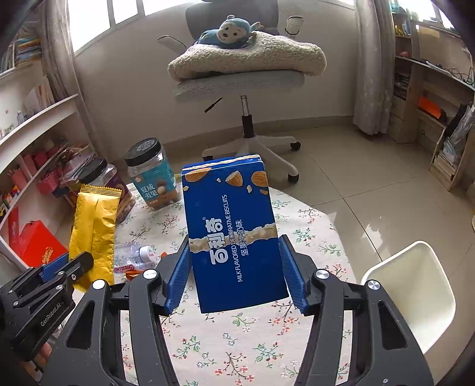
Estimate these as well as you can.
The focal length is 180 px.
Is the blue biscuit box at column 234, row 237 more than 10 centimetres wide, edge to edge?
nope
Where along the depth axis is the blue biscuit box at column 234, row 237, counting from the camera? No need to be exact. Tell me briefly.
About 10 centimetres from the camera.
